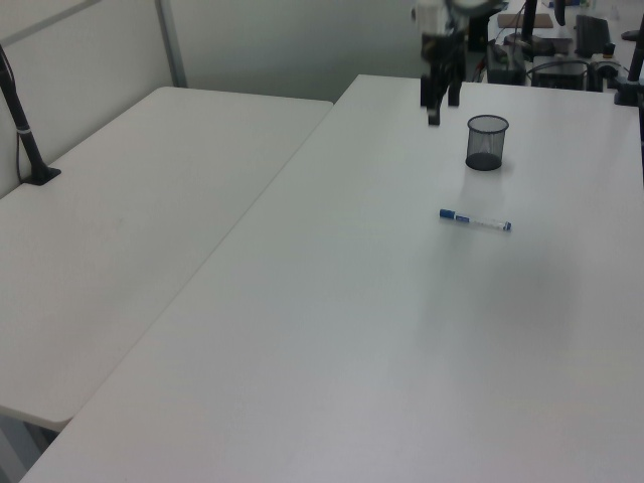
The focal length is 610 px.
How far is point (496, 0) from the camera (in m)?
0.897
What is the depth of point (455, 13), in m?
1.025
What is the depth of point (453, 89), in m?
1.182
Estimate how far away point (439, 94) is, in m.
1.107
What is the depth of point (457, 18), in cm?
103.1
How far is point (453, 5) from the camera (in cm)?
93.4
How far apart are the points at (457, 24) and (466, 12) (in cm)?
10.8
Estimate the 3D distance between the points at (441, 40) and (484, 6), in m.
0.152
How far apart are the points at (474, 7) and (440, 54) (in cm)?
16.2
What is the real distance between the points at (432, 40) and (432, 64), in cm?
4.2
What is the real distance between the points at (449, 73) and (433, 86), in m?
0.053
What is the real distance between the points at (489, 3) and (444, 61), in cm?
18.1
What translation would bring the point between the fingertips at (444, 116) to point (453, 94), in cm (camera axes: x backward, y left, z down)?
-1.3, -2.0, -4.5
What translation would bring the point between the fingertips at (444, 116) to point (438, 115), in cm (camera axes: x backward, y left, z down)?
5.1, 2.1, 0.9
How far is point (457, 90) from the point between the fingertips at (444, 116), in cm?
5.7
